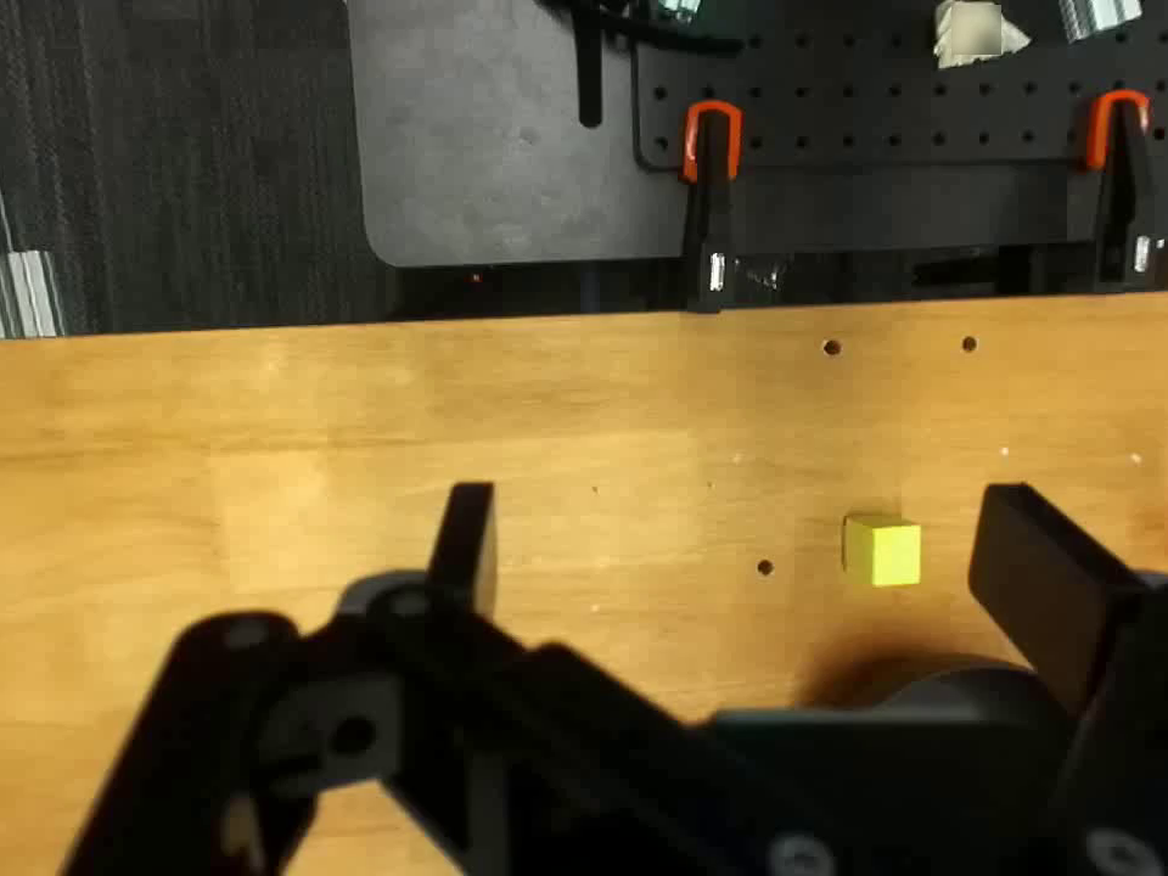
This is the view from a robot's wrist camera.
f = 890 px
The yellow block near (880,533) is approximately 1.6 inches in width.
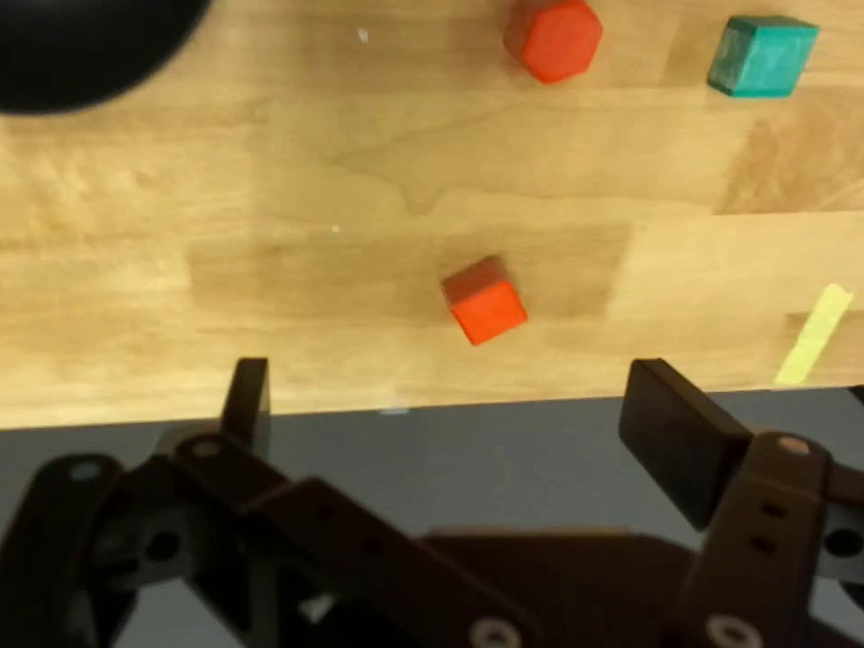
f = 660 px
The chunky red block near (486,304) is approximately 1.5 inches in width.
